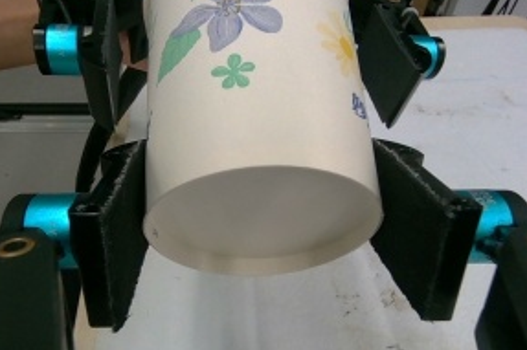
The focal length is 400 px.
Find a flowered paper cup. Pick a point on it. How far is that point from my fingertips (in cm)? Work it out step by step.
Where the fingertips would meet: at (256, 215), depth ≈ 11.2 cm
Flowered paper cup: at (265, 196), depth ≈ 8.1 cm
Ahead = object depth - fingertip depth = 8.1 - 11.2 = -3.1 cm
Right of the fingertips ≈ -0.1 cm
Down from the fingertips ≈ -0.6 cm
Straight-line distance = sqrt(ahead^2 + right^2 + down^2) = sqrt((-3.1)^2 + (-0.1)^2 + (-0.6)^2) = 3.2 cm
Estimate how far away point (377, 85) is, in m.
0.151
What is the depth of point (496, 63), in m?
0.458
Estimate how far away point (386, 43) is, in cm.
14.2
